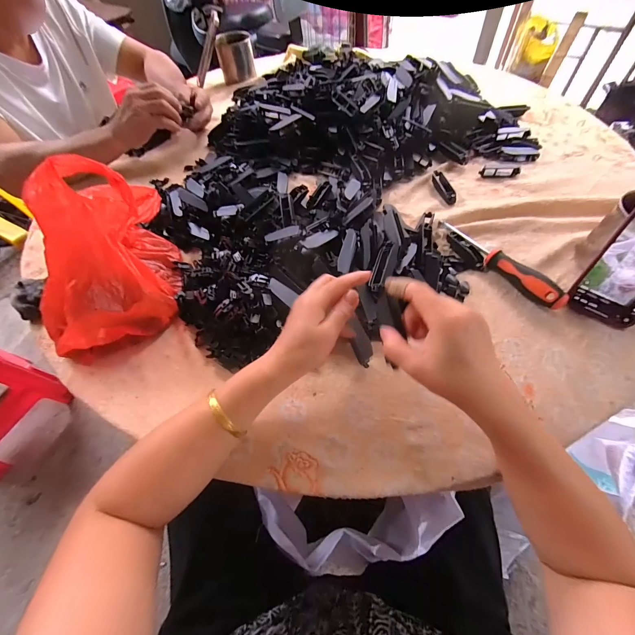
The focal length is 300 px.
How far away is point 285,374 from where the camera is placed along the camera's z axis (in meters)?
0.282

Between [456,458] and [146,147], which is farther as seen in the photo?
[146,147]

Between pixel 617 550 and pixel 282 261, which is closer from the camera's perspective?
pixel 617 550

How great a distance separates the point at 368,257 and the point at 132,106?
20.69 inches

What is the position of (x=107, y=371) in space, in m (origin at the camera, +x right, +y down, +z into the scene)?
(-0.264, 0.068, 0.381)

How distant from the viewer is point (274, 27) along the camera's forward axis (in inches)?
56.64

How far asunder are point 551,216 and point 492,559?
1.711ft

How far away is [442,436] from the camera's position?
1.051 ft

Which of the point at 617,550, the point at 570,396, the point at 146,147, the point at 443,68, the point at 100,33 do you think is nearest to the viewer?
the point at 617,550

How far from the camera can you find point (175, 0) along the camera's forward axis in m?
1.731

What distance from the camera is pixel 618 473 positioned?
0.521 m

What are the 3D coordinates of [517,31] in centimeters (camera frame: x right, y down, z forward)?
(90.8, -129.4, 137.8)

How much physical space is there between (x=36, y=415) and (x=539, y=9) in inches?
102.54

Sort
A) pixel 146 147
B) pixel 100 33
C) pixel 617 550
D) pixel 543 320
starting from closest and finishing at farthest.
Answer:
pixel 617 550 → pixel 543 320 → pixel 146 147 → pixel 100 33

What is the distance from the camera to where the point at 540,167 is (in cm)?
54.4

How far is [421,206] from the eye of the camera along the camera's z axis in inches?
19.99

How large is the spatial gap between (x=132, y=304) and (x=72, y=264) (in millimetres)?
72

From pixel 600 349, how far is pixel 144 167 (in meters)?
0.816

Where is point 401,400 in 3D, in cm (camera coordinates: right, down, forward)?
(9.5, 9.4, 34.3)

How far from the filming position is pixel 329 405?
0.346 metres

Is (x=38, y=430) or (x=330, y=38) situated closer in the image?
(x=38, y=430)

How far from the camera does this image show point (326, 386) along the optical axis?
358 mm

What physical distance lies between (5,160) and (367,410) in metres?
0.808
